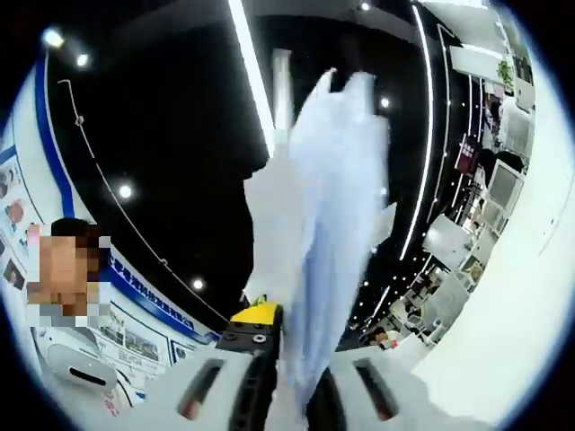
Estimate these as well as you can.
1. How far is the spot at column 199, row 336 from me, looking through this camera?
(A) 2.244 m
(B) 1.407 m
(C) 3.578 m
A
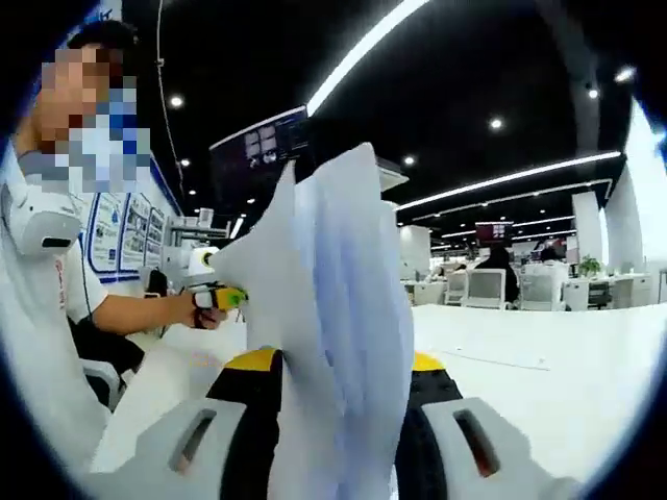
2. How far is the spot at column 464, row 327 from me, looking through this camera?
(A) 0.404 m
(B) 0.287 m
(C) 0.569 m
C
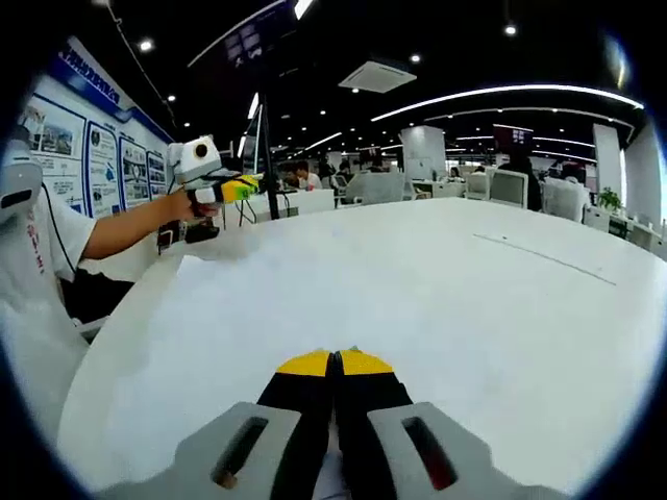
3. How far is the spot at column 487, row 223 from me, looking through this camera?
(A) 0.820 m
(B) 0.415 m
B
